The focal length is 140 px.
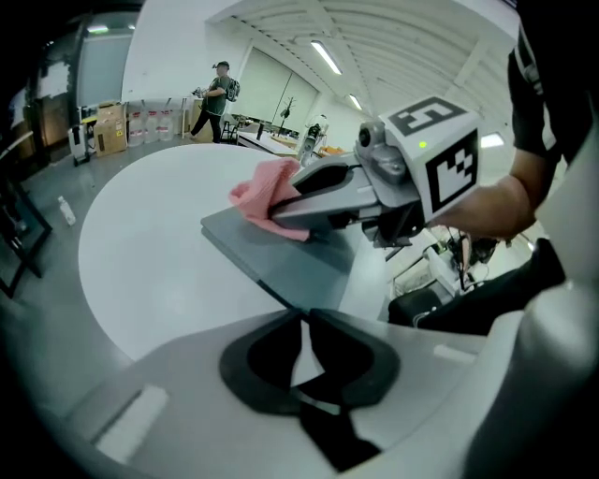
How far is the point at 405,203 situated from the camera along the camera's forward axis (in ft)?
0.290

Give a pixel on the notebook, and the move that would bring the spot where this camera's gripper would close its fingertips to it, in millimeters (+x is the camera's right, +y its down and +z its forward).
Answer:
[280,257], offset (-32, -33, 34)

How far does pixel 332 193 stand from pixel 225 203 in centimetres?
14.7

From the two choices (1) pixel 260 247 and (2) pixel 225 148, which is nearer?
(1) pixel 260 247

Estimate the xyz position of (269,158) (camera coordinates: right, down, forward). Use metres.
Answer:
(-0.099, -0.232, 0.371)

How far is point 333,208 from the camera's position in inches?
4.48

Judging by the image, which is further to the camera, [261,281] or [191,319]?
[261,281]

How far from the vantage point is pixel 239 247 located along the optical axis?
5.25 inches

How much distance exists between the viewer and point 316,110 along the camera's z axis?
4082 mm

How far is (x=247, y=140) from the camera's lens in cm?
143.5

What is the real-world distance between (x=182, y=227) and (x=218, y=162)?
20.3 centimetres

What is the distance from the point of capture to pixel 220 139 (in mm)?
2680

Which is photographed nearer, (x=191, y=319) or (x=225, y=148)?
(x=191, y=319)

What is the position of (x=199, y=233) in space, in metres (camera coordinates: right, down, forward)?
(-0.110, -0.005, 0.130)

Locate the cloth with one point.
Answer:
(267, 192)

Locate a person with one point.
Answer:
(219,90)

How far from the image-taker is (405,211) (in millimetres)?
97

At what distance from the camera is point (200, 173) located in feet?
0.666
